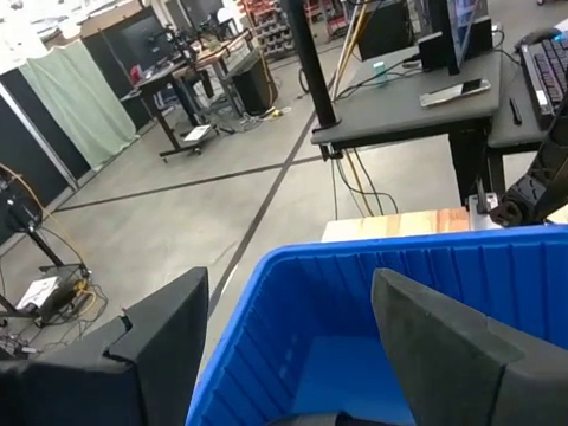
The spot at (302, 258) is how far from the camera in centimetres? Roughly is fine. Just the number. 61
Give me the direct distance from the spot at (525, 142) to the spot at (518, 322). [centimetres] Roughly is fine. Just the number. 47
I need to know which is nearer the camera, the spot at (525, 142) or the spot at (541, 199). spot at (541, 199)
